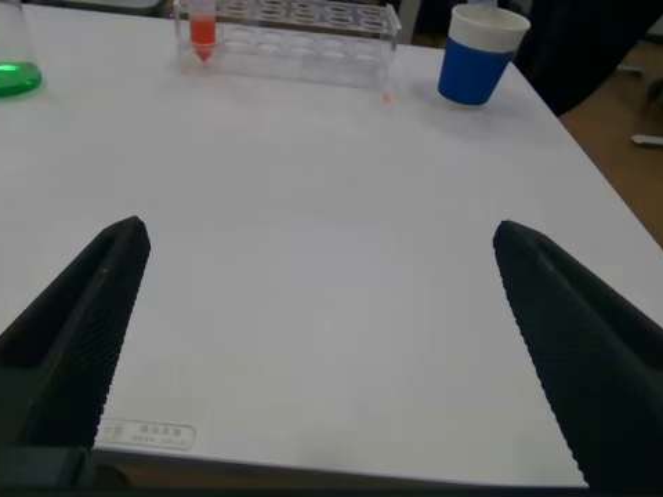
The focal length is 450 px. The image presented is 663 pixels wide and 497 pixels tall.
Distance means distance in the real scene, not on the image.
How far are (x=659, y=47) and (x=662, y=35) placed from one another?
0.528 feet

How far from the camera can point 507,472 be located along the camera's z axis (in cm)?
23.0

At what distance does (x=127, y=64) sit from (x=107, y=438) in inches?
17.37

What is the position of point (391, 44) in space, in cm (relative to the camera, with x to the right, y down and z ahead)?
(6.5, -22.4, 50.3)

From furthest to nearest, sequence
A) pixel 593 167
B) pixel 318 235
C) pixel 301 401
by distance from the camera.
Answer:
pixel 593 167, pixel 318 235, pixel 301 401

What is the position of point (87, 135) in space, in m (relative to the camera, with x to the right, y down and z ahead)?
(-0.219, -0.101, 0.383)

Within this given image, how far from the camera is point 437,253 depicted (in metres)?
0.34

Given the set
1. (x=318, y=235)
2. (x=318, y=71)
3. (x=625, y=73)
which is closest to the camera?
(x=318, y=235)

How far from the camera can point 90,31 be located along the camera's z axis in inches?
21.62

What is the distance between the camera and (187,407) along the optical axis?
0.22 metres

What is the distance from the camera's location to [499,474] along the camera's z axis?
228mm

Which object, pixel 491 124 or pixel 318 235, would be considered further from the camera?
pixel 491 124

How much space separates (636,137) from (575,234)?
7.262 feet

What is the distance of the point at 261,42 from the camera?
499 mm

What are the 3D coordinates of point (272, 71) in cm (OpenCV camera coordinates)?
(-6.9, -20.5, 51.6)

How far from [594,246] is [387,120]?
22.6cm

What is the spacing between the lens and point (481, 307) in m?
0.31

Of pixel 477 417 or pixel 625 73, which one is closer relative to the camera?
pixel 477 417

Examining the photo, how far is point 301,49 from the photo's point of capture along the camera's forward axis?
502 mm

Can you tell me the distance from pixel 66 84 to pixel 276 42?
23.0 centimetres

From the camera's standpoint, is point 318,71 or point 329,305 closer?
point 329,305

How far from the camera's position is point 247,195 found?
1.166 feet

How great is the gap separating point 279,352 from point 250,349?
0.02 m
